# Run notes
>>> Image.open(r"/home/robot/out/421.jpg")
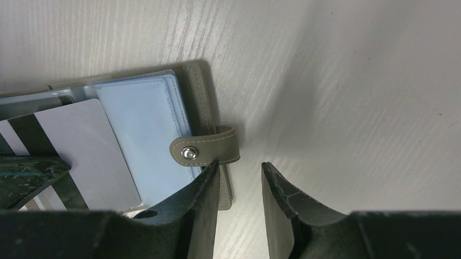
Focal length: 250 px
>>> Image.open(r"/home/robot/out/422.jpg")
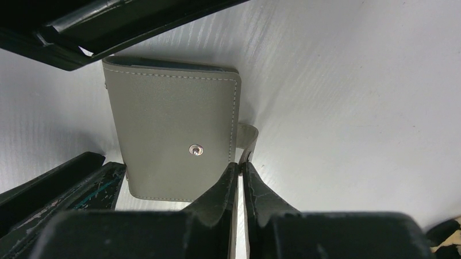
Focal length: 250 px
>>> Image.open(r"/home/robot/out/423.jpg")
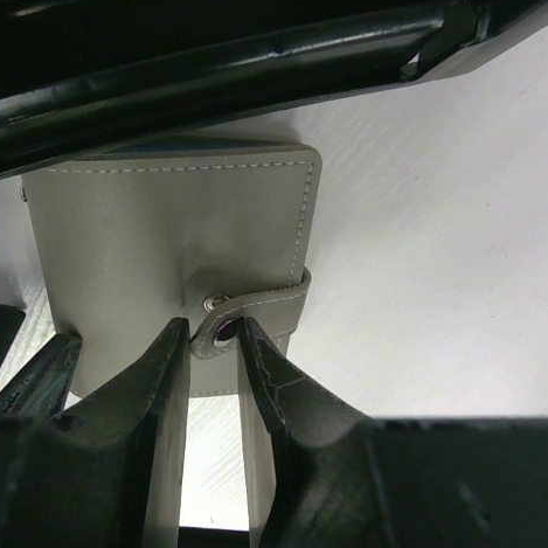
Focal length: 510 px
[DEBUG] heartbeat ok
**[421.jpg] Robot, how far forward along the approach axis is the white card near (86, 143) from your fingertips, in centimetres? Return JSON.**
{"result_cm": 1.6}

